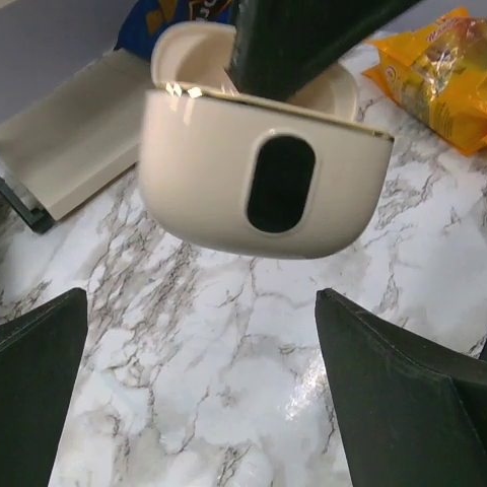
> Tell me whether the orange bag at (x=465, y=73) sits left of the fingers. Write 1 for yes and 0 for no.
0
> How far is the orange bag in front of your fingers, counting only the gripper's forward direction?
29.4 cm
